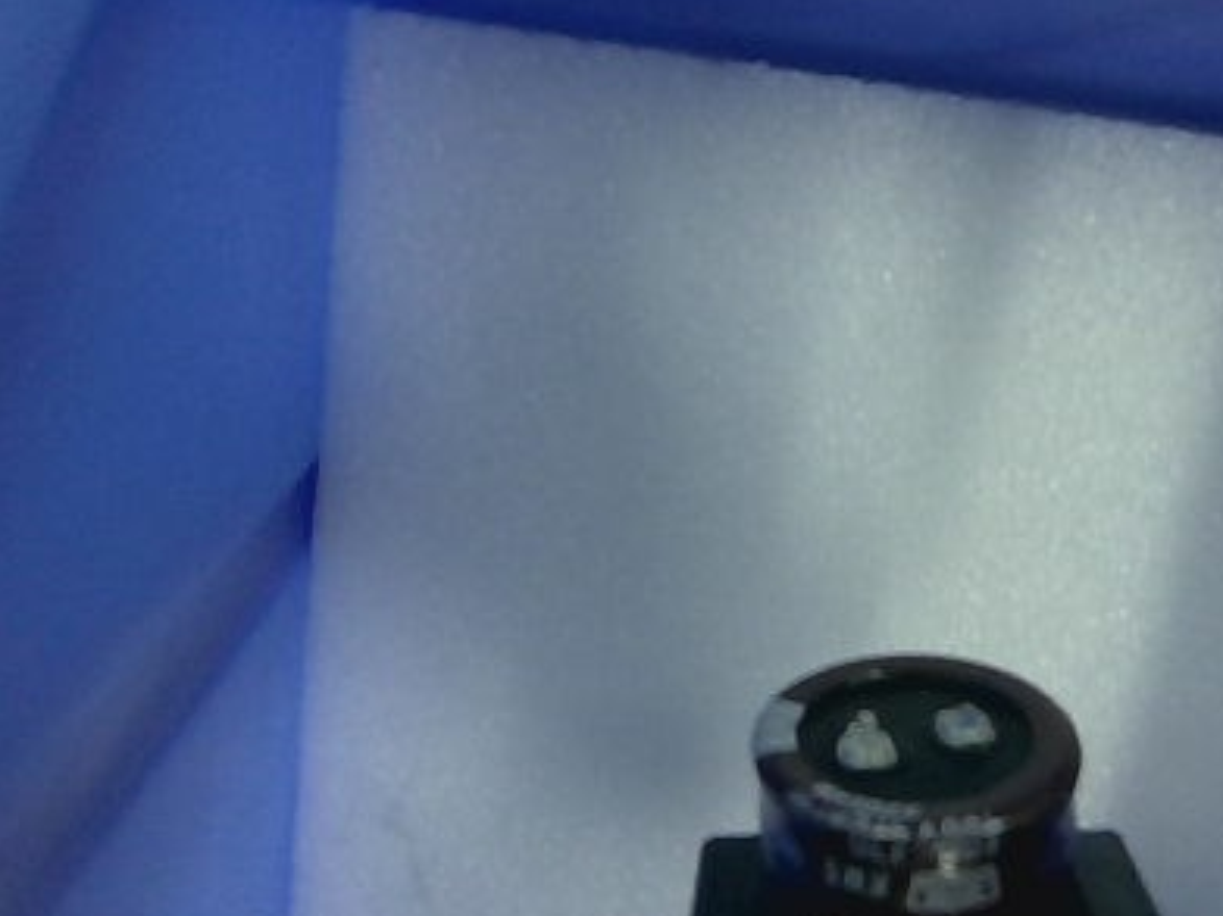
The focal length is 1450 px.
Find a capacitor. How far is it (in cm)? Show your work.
Location: (914, 776)
Opposite edges: (771, 897), (1061, 897)
Size in pixels = 1061 - 771 = 290 px
Physical size ≈ 2.6 cm
Distance from the camera = focal length * physical size / size in pixels = 1450 * 2.6 / 290 = 13.0 cm
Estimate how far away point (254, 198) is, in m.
0.15
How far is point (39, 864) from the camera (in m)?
0.12
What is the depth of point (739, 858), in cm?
15.2
